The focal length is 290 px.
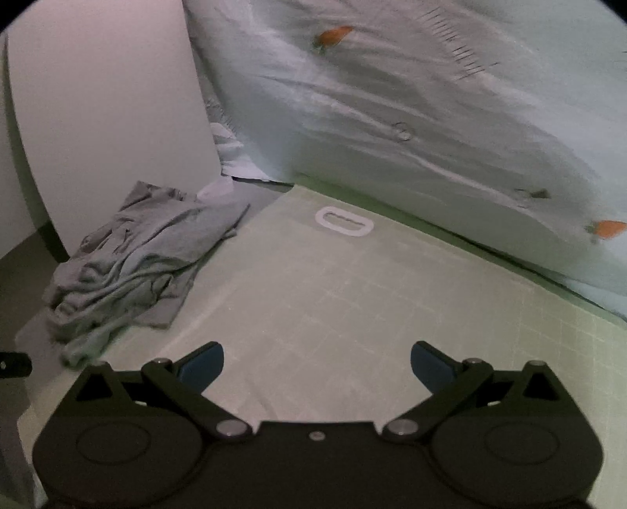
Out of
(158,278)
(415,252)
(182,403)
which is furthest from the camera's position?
(415,252)

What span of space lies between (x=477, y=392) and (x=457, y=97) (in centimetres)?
34.0

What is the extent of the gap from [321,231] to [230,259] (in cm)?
14.3

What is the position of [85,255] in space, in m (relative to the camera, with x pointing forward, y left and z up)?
(0.380, 0.404, 0.023)

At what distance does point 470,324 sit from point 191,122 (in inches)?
23.47

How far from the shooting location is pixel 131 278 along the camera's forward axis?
32.0cm

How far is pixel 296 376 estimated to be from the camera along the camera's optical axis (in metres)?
0.279

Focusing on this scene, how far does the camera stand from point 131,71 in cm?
35.3

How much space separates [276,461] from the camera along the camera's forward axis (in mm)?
46

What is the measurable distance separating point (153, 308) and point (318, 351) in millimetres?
221

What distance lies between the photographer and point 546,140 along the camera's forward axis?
233 mm

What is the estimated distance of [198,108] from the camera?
0.490m

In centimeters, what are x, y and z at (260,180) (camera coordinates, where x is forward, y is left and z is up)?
(57.1, 12.2, 18.0)

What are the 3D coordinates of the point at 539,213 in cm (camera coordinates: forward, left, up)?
(29.4, -28.6, 7.1)

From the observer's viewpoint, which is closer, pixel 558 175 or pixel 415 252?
pixel 558 175

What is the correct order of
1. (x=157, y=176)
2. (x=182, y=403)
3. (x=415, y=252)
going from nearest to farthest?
(x=182, y=403), (x=415, y=252), (x=157, y=176)

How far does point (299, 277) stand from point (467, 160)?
0.877 ft

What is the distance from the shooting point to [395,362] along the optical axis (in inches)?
11.30

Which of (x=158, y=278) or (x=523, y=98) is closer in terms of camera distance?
(x=523, y=98)

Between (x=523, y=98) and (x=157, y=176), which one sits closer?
(x=523, y=98)

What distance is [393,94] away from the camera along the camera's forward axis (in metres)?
0.320

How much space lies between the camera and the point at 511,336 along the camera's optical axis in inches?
11.62

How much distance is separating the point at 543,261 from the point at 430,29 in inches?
13.92
